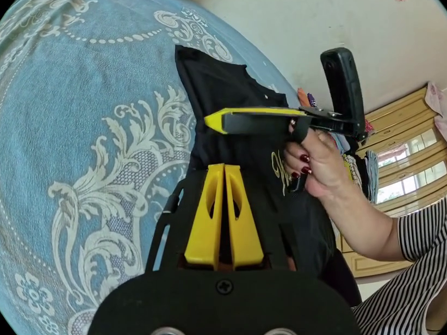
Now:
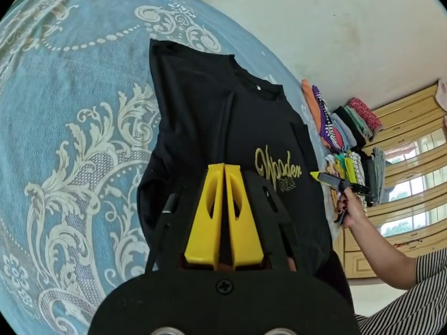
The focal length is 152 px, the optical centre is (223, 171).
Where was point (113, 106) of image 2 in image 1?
[152, 105]
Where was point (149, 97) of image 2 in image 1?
[183, 99]
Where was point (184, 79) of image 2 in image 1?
[211, 85]
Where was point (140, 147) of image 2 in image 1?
[182, 147]
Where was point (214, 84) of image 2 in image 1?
[234, 92]
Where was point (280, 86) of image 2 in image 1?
[283, 95]
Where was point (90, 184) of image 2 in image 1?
[135, 184]
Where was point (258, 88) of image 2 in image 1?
[265, 96]
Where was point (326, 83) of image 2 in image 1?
[320, 91]
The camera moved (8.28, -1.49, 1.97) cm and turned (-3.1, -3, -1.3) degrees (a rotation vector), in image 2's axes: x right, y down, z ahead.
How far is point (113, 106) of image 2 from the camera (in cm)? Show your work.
Match in image 1: (152, 105)
Lens distortion: too large to triangulate
Depth by eye ~ 21.0 cm
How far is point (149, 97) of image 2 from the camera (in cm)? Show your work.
Match in image 1: (183, 99)
Lens distortion: too large to triangulate
Depth by eye ~ 25.9 cm
